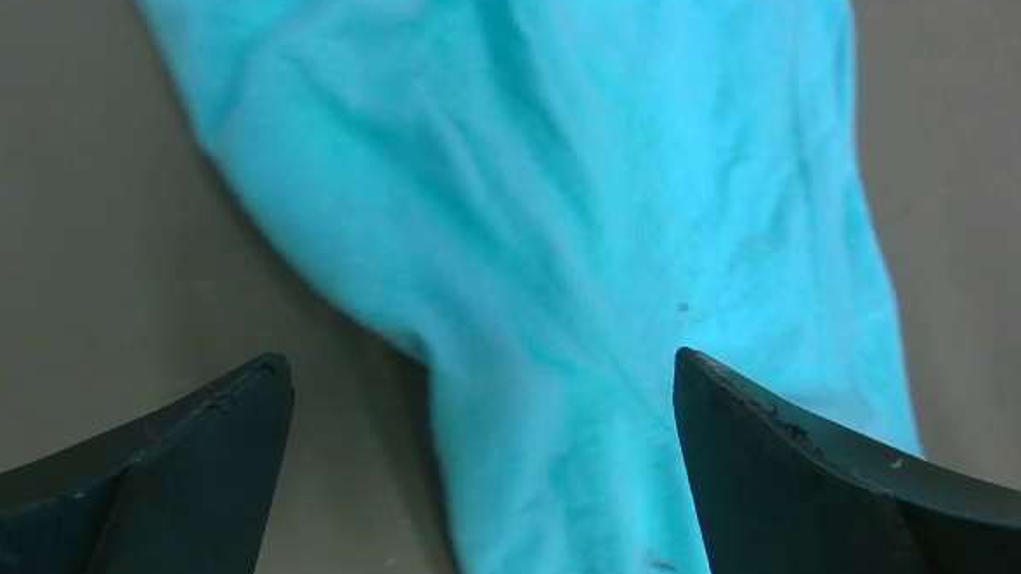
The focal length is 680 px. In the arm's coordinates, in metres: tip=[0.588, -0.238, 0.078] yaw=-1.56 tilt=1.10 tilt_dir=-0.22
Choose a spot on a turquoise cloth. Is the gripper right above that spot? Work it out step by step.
Turquoise cloth: at (529, 108)
Spot straight below the gripper: (427, 375)
Gap right in the picture ≈ 0.028 m
Gap up in the picture ≈ 0.077 m
Picture right, in the arm's axes = (cos(yaw), sin(yaw)) = (cos(-1.56), sin(-1.56)) = (0.011, -1.000)
Picture up, in the arm's axes = (-sin(yaw), cos(yaw)) = (1.000, 0.011)
Move = gap right · picture right + gap up · picture up = 0.028 · (0.011, -1.000) + 0.077 · (1.000, 0.011) = (0.077, -0.027) m
Target = tip + move = (0.588, -0.238) + (0.077, -0.027) = (0.665, -0.265) m
Length of the move = √(0.077² + (-0.027)²) = 0.082 m
Lined up (within 0.02 m)? 0.082 ≥ 0.02, so no
